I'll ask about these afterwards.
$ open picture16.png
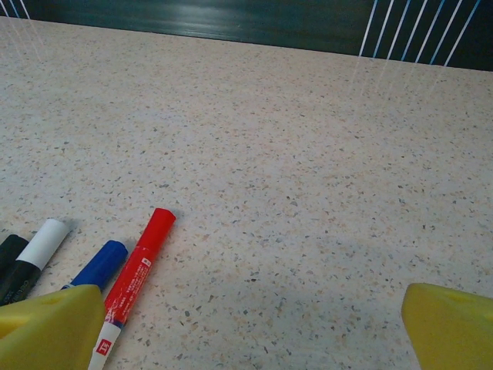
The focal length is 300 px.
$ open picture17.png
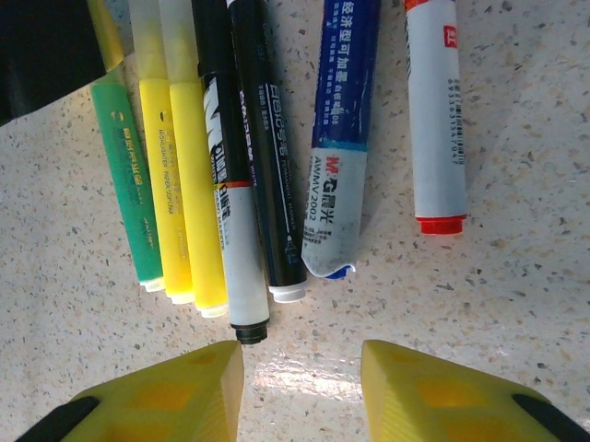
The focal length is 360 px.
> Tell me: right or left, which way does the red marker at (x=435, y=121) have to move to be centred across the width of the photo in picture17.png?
Left.
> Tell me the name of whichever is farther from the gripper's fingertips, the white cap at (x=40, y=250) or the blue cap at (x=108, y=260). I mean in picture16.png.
The white cap.
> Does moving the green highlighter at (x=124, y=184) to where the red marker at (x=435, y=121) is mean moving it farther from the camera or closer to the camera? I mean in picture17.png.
Closer.
